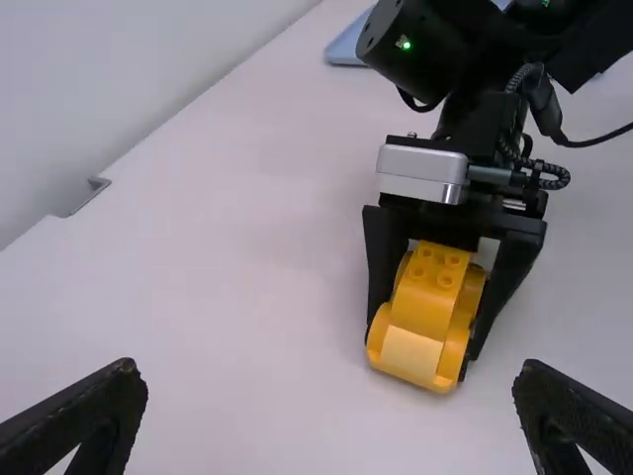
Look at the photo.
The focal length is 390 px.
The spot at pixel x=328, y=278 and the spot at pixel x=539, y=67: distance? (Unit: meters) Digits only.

0.191

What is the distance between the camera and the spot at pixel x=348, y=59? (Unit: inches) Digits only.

22.3

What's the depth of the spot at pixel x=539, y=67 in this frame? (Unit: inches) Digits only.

8.3

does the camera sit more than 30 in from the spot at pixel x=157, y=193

no

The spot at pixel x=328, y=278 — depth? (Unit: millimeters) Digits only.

299

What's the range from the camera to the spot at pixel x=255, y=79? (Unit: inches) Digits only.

22.8

